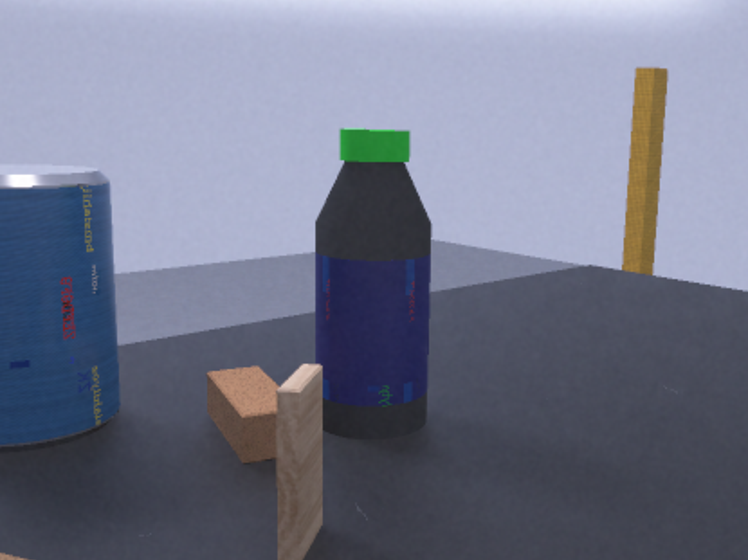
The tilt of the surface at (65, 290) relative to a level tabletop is 90°.
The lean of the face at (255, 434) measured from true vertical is 0°.
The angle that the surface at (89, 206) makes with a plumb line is 0°.
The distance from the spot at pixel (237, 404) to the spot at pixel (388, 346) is 2.6 in.
